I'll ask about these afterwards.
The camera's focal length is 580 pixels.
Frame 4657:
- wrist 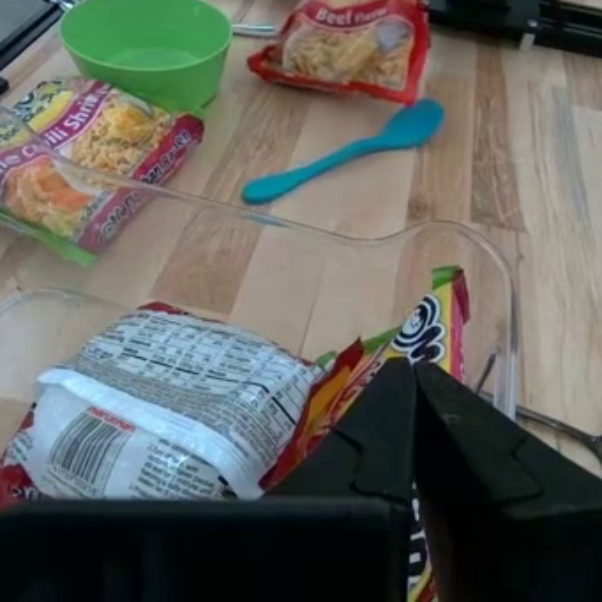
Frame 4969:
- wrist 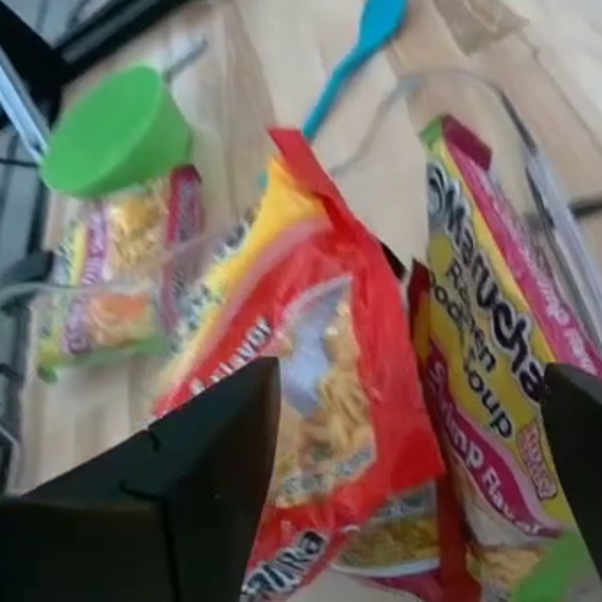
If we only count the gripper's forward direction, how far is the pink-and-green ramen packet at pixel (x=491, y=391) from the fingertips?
0.049 m
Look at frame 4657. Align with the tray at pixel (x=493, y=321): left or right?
right
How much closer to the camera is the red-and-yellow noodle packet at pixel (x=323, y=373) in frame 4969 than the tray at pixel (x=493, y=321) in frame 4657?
0.198 m
